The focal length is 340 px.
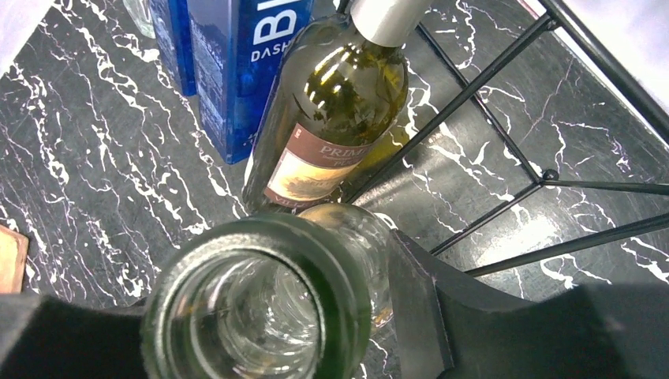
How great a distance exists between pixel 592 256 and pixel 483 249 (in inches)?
3.36

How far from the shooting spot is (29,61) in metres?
0.48

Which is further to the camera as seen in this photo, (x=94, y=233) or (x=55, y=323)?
(x=94, y=233)

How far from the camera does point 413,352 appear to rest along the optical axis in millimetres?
102

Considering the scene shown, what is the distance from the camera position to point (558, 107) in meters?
0.29

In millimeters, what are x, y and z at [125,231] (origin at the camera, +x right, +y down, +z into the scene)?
(-270, 50, 438)

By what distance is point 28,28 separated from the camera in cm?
47.4

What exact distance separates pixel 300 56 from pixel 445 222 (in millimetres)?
213

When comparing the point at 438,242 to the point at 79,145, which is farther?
the point at 79,145

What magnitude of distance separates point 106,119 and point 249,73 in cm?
32.1

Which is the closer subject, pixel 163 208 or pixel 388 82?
pixel 388 82

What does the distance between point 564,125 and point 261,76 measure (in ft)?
0.83

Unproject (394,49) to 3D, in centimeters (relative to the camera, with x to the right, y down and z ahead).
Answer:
(2.8, -6.7, 15.8)

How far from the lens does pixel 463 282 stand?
8.7cm

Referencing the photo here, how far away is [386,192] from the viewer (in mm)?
337

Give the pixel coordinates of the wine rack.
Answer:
(505,55)

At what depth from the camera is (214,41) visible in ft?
0.71

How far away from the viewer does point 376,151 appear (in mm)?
338
